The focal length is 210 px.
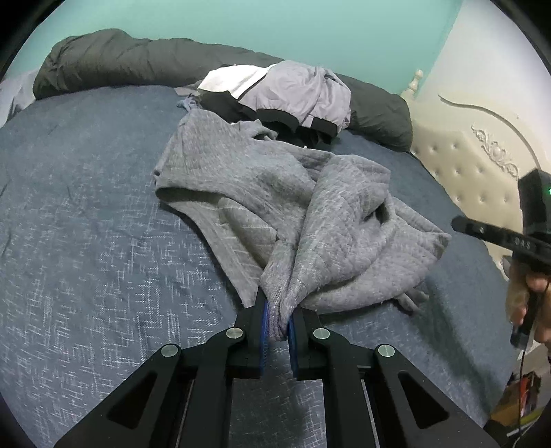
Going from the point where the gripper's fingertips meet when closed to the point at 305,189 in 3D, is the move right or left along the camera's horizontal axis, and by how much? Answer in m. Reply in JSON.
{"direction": "right", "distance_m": 0.026}

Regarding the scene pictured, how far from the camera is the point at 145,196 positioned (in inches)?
9.37

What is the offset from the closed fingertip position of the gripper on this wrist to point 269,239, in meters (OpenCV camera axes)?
(-0.005, -0.031, 0.040)

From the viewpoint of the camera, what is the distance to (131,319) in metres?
0.145

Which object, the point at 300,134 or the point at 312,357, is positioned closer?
the point at 312,357

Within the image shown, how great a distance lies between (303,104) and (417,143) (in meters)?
0.964

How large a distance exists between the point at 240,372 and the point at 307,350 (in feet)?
0.087

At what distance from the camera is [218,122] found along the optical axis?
0.844 feet

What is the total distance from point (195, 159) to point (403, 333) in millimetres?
360

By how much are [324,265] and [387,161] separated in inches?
33.44

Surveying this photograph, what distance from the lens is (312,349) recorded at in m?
0.073

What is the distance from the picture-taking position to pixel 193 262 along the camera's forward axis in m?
0.208

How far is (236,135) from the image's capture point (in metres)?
0.265

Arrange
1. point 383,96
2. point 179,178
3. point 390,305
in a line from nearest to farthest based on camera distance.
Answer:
point 179,178 < point 390,305 < point 383,96

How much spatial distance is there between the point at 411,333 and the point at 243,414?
25.7cm

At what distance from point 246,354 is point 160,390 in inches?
1.40

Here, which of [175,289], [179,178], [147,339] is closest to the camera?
[147,339]

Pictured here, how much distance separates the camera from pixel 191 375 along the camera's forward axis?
0.061 m

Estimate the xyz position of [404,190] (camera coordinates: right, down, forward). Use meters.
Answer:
(0.440, -0.153, 0.622)

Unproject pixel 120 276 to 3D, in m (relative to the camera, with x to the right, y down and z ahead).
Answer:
(-0.152, 0.040, 0.163)

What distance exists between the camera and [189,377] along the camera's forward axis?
0.199 feet

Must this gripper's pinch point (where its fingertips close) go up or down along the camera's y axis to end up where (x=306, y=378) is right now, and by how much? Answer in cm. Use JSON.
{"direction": "down", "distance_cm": 1.8}

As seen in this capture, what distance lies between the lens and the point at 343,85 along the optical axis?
52.0 centimetres

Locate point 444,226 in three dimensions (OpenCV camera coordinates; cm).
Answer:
(59.0, -2.9, 57.4)

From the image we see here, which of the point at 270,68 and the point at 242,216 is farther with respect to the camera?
the point at 270,68

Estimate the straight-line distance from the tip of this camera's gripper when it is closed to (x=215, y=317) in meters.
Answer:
0.086

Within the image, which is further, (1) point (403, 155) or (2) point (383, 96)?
(1) point (403, 155)
